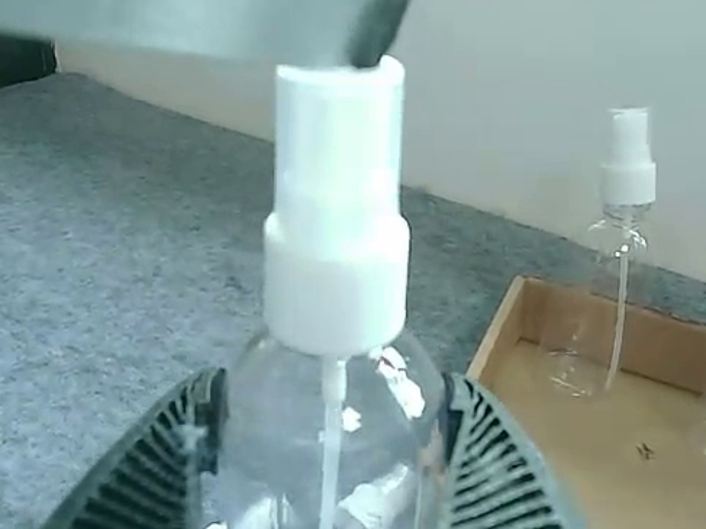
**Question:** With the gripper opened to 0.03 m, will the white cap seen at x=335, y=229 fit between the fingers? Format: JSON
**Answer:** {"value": true}

